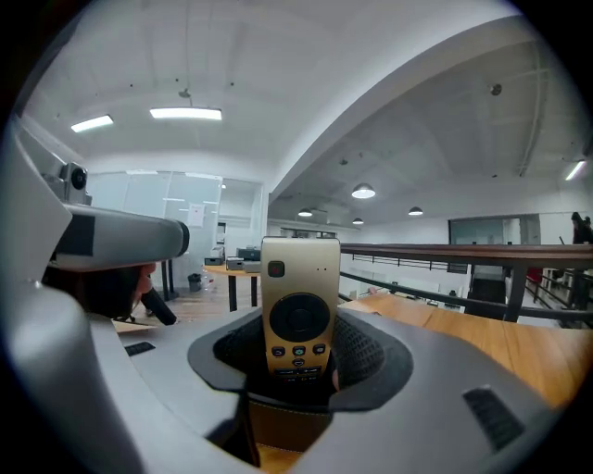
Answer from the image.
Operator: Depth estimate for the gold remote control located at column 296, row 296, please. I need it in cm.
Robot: 9 centimeters
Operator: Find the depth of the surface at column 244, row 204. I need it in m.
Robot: 4.37 meters
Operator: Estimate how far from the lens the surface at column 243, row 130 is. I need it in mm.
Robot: 2642 millimeters
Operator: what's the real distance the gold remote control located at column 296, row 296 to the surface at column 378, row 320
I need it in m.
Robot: 0.05 meters
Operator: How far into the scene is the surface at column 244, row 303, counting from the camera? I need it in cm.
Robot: 238 centimeters
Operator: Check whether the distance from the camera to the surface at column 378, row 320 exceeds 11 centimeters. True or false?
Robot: false
